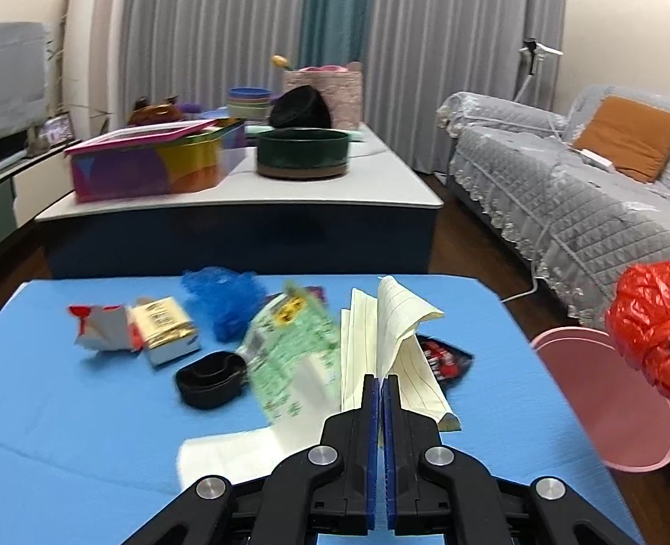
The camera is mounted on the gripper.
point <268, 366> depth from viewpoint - 29.5 centimeters
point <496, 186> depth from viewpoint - 124.3 centimeters
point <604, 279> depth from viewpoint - 67.1 centimeters
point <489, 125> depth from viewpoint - 158.0 centimeters
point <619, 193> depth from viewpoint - 68.5 centimeters
